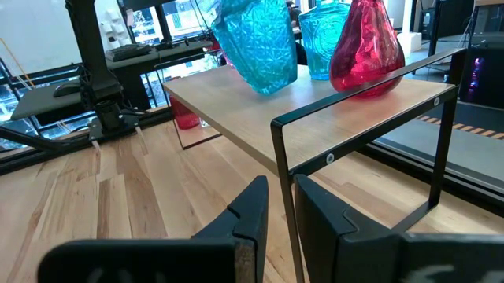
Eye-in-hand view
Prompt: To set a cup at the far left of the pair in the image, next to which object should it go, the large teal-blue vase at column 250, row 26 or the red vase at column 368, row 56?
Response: the large teal-blue vase

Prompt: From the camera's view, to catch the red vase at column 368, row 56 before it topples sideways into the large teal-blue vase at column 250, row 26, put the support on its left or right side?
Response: left

